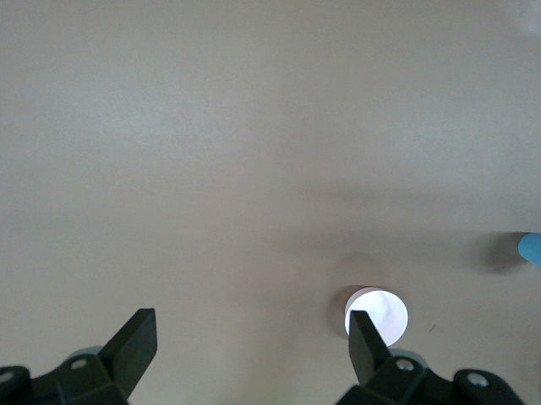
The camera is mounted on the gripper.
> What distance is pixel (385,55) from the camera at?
about 58.0cm
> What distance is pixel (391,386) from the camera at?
about 9.9cm
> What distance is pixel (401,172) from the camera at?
about 61.4cm
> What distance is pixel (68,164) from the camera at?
about 59.3cm
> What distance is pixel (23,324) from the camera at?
about 63.9cm
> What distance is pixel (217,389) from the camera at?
about 67.4cm
